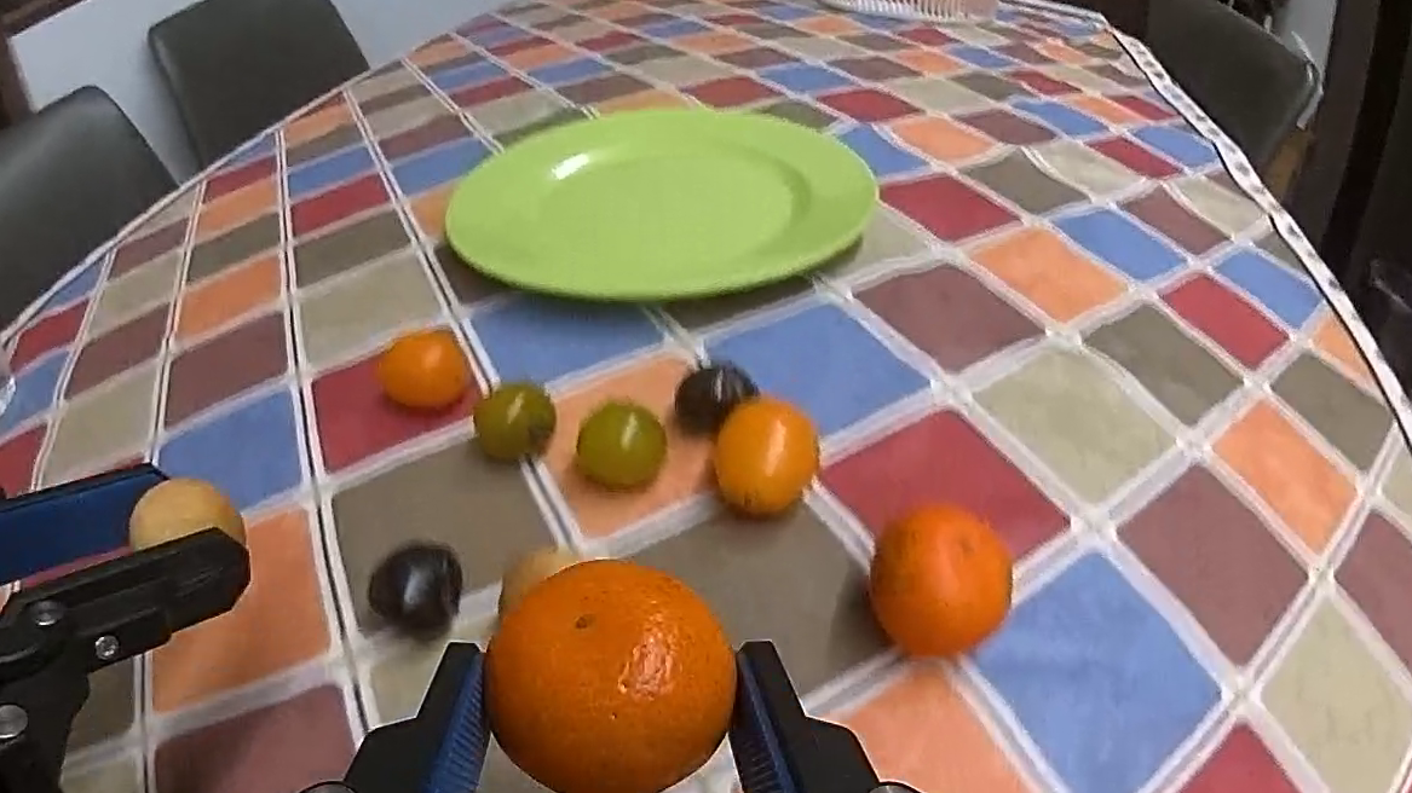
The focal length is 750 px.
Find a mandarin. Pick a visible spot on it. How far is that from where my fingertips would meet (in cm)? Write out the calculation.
Where the fingertips would meet: pixel (616, 665), depth ≈ 12.9 cm
Mandarin: pixel (607, 672), depth ≈ 10.2 cm
Ahead = object depth - fingertip depth = 10.2 - 12.9 = -2.7 cm
Right of the fingertips ≈ -0.1 cm
Down from the fingertips ≈ -0.7 cm
Total distance = √(ahead² + right² + down²) = √((-2.7)² + (-0.1)² + (-0.7)²) = 2.8 cm
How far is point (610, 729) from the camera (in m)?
0.10
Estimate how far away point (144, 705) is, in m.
0.20
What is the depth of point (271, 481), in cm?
26.2
